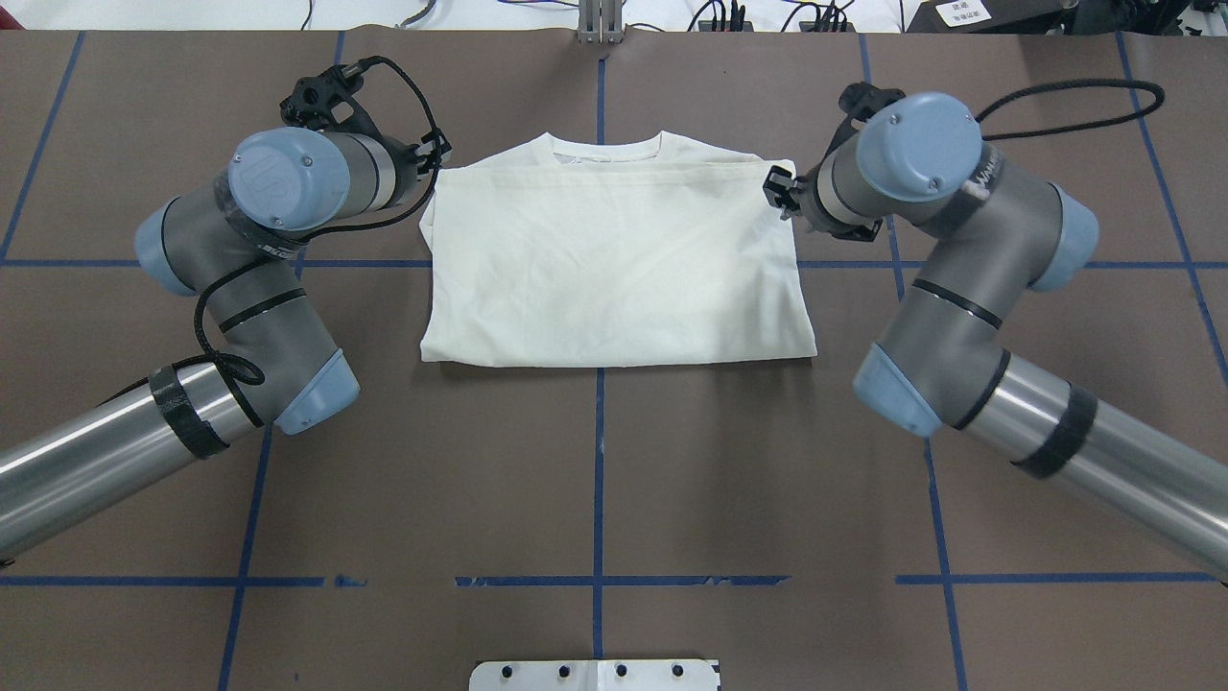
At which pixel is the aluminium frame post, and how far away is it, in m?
(600, 21), 0.993 m
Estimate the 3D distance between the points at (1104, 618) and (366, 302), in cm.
95.7
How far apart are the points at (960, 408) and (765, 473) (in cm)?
30.6
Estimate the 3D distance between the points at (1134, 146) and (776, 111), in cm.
52.4
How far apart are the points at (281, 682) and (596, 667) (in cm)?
33.6
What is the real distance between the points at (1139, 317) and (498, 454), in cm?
85.4
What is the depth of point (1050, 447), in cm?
50.7
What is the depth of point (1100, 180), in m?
0.956
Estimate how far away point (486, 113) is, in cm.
98.4
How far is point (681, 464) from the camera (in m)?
0.802
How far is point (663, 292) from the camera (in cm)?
86.3
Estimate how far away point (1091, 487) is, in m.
0.507
